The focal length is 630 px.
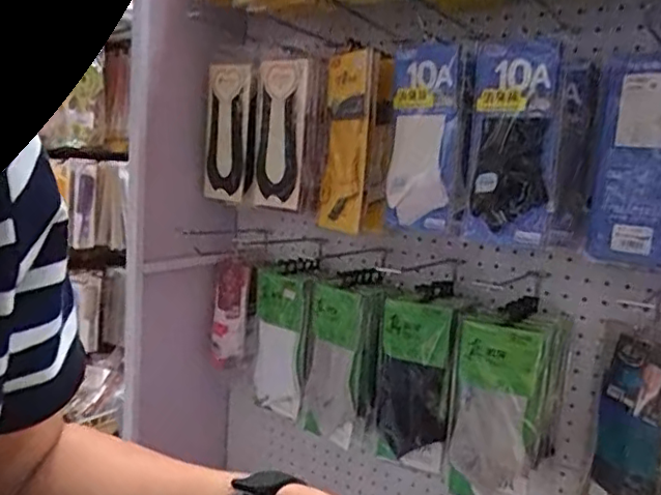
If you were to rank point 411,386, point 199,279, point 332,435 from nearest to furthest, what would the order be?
point 411,386 → point 332,435 → point 199,279

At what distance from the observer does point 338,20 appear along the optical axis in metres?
0.875

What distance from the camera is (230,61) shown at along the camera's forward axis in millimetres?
1056

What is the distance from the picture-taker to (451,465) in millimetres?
845

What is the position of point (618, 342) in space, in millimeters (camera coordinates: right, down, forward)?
(359, 118, 781)

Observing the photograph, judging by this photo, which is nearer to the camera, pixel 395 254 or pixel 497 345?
pixel 497 345

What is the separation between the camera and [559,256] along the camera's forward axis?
840 millimetres

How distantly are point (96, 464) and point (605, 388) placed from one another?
0.614 meters

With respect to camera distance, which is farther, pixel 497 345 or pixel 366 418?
pixel 366 418

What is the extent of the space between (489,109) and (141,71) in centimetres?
56.0

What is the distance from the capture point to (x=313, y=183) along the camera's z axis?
38.23 inches

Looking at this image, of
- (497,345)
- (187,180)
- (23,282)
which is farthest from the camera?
(187,180)

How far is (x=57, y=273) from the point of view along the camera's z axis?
1.014 ft

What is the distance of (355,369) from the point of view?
941 mm

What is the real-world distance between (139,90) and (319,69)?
0.304m

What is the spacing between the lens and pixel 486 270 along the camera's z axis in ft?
3.018

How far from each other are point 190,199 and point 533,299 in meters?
0.592

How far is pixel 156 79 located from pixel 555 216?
653mm

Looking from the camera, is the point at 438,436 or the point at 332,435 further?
the point at 332,435

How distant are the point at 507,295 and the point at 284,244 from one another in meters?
0.393

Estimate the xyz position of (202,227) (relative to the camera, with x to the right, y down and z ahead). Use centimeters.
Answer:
(-22.3, -3.5, 108.9)

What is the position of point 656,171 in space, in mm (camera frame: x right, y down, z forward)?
(346, -81, 664)

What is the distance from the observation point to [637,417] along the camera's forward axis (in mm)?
736
